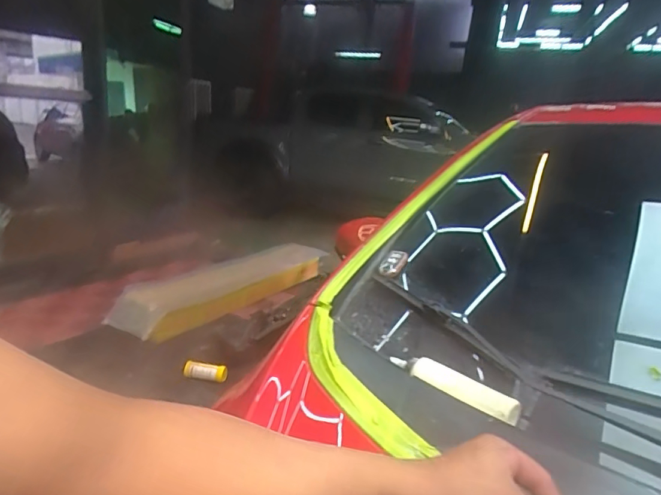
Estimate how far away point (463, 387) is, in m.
0.645
